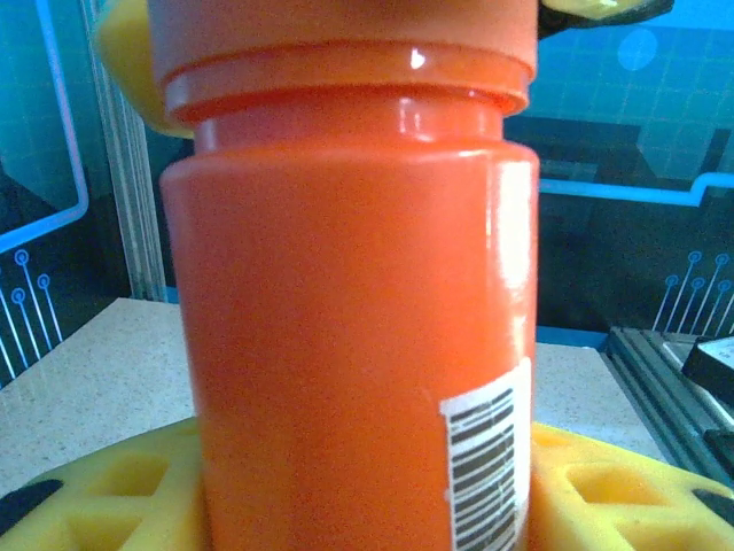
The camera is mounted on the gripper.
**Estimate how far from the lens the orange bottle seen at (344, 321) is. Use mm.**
46 millimeters

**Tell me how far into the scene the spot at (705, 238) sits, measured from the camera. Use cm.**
60.7 centimeters

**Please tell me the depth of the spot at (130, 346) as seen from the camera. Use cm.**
56.4 centimeters

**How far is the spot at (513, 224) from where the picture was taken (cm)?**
5.2 centimeters

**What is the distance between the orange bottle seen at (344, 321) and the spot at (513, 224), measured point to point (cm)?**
2.3 centimeters

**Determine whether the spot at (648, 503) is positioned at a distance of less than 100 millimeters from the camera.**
yes

